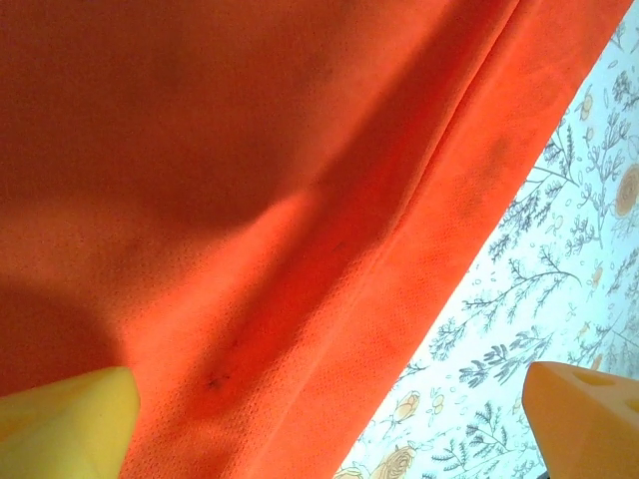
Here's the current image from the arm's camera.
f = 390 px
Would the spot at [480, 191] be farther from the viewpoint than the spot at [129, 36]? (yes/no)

Yes.

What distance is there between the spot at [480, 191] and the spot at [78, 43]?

6 inches.

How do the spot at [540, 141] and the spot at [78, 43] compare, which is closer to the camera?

The spot at [78, 43].

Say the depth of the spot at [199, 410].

4 inches.

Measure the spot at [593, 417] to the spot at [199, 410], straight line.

4 inches.

